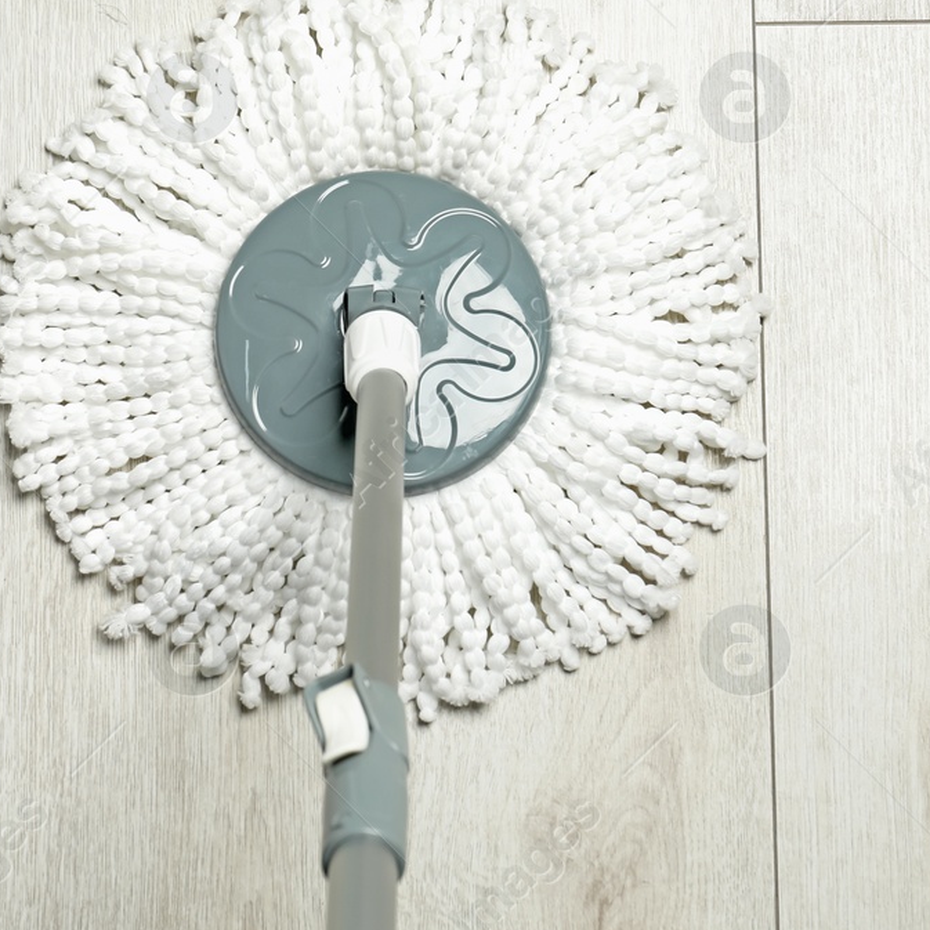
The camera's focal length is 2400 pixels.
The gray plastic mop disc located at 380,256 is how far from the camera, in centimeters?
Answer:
I'd say 113.8 cm.
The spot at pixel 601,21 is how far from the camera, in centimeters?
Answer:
I'd say 118.8 cm.
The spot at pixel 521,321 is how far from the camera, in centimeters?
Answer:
I'd say 113.7 cm.
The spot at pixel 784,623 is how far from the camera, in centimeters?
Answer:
I'd say 116.5 cm.
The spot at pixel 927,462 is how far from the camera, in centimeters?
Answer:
I'd say 117.6 cm.
